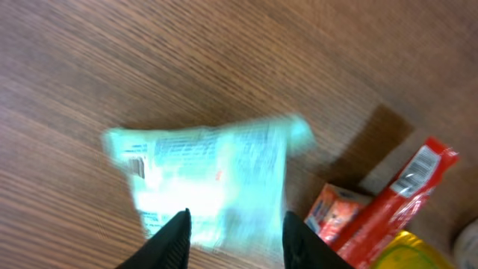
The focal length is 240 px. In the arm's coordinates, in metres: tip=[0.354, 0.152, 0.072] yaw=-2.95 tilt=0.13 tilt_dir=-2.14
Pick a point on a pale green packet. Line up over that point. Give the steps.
Pale green packet: pixel (206, 169)
Going straight down, the gripper lands at: (227, 154)
Error right in the picture ≈ -0.014 m
Error up in the picture ≈ -0.009 m
Picture right, in the arm's axes = (cos(yaw), sin(yaw)) = (cos(-2.95), sin(-2.95)) = (-0.982, -0.190)
Picture up, in the arm's axes = (-sin(yaw), cos(yaw)) = (0.190, -0.982)
Move = error right × picture right + error up × picture up = -0.014 × (-0.982, -0.190) + (-0.009) × (0.190, -0.982) = (0.012, 0.011) m
Goal = tip + move = (0.354, 0.152) + (0.012, 0.011) = (0.366, 0.163) m
Distance to move = √(0.012² + 0.011²) = 0.016 m
Lined up already (within 0.02 m)? 0.016 < 0.02, so yes
